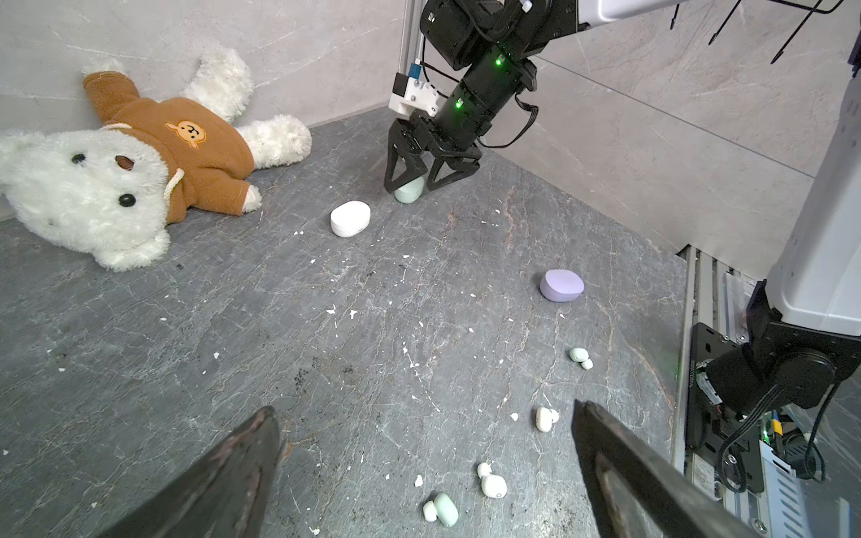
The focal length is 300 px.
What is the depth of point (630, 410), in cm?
34.2
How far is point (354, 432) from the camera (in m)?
0.27
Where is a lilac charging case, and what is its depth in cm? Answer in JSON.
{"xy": [560, 286], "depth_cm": 41.5}
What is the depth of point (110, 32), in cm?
34.9
